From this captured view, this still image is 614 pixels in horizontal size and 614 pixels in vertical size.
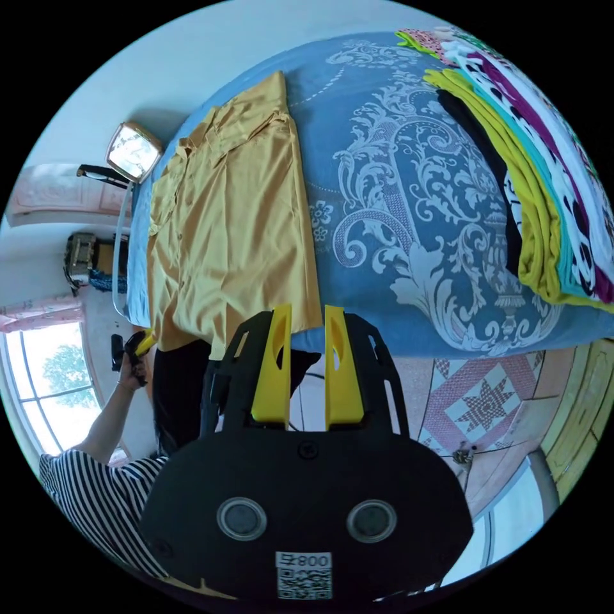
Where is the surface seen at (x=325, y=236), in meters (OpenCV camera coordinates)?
(0.018, -0.086, 0.193)

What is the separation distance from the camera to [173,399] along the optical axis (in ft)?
1.125

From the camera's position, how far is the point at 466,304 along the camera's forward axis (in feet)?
0.432

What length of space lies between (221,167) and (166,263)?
275mm

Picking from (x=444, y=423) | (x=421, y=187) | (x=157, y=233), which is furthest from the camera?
(x=444, y=423)

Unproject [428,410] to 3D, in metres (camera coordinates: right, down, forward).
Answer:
(0.486, 0.400, 0.572)

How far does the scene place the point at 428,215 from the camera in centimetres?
14.0

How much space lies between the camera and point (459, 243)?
129 mm

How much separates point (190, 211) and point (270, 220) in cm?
24.2

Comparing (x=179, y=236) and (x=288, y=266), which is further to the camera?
(x=179, y=236)

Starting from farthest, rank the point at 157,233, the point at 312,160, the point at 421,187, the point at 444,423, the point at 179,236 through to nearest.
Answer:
the point at 444,423
the point at 157,233
the point at 179,236
the point at 312,160
the point at 421,187

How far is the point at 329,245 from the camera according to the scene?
192mm

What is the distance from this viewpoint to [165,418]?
1.027 ft

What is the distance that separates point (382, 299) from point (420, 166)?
0.159 meters

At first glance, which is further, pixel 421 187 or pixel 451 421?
pixel 451 421

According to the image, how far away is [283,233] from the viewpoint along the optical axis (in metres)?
0.211

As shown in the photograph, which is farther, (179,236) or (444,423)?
(444,423)

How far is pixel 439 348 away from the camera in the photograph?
156 millimetres

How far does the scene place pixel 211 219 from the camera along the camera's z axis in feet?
0.928

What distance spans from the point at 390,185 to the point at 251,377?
0.216 meters

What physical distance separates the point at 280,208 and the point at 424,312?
8.33 inches

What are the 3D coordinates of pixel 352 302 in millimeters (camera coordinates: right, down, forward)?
(45, -10, 185)

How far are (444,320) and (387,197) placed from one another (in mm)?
139
